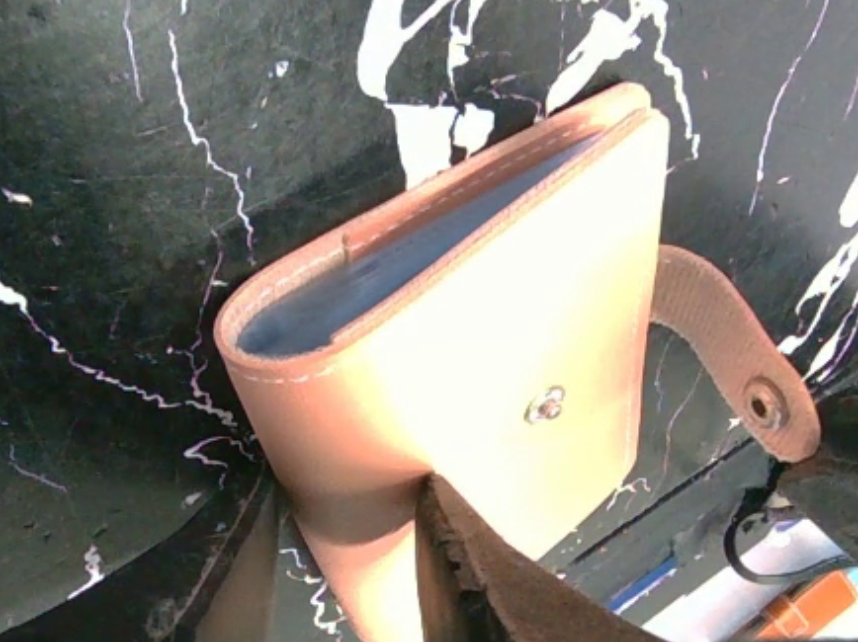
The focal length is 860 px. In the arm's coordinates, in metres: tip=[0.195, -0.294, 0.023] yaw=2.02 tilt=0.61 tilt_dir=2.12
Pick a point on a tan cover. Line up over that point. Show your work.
Tan cover: at (384, 407)
Spot straight below the gripper: (340, 477)
Offset right in the picture ≈ -0.001 m
Offset up in the picture ≈ 0.032 m
Picture right, in the arm's axes = (cos(yaw), sin(yaw)) = (cos(2.02), sin(2.02)) = (-0.434, 0.901)
Picture up, in the arm's axes = (-sin(yaw), cos(yaw)) = (-0.901, -0.434)
Move = offset right · picture right + offset up · picture up = -0.001 · (-0.434, 0.901) + 0.032 · (-0.901, -0.434) = (-0.028, -0.015) m
New position = tip + move = (0.195, -0.294) + (-0.028, -0.015) = (0.167, -0.309) m
Length of the move = √((-0.028)² + (-0.015)²) = 0.032 m
Already lined up (within 0.02 m)? 0.032 ≥ 0.02, so no
